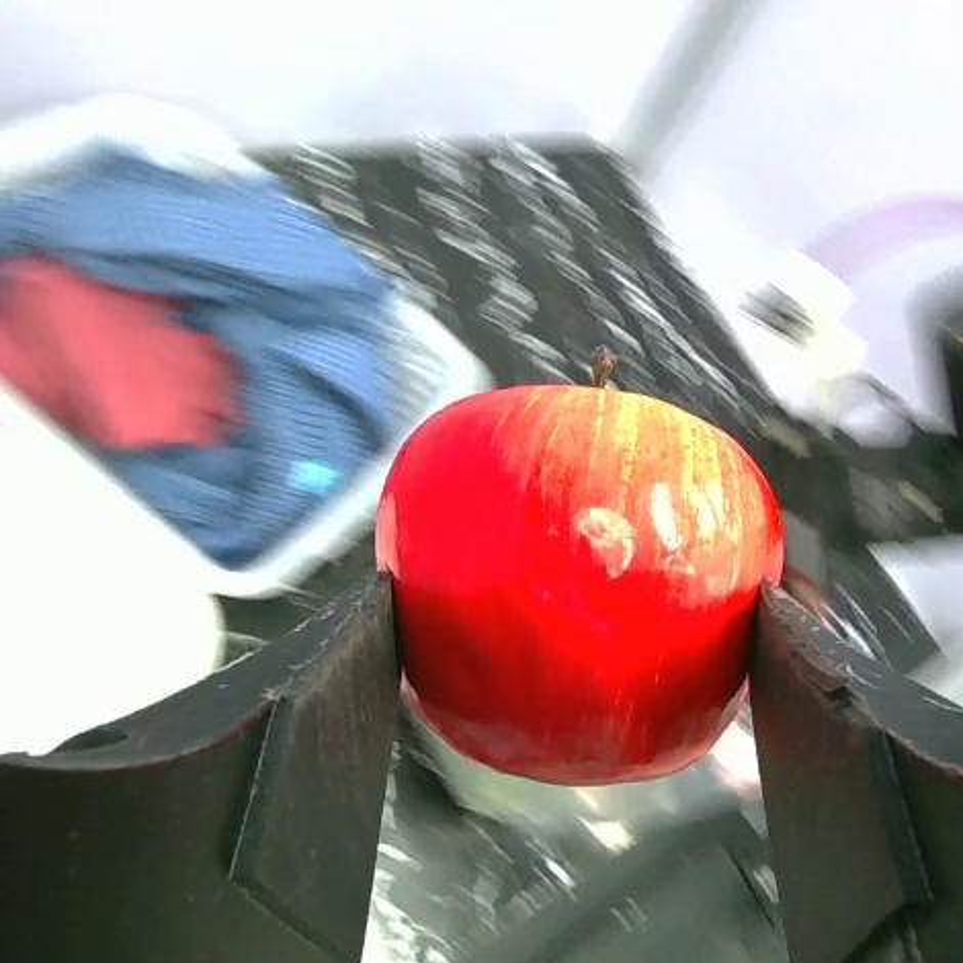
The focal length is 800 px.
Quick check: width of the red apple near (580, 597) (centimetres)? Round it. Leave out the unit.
6
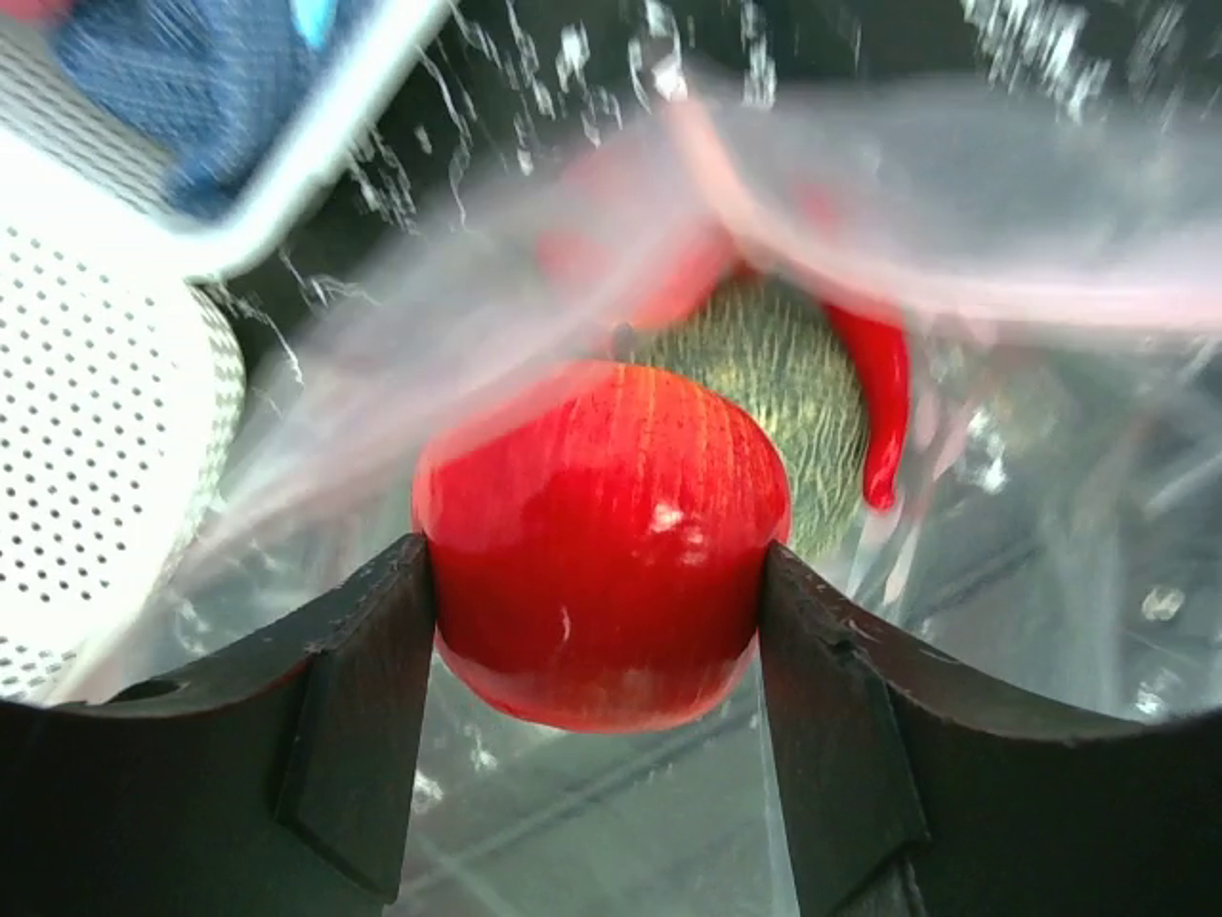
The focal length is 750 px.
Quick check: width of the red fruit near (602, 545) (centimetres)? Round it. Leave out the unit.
6
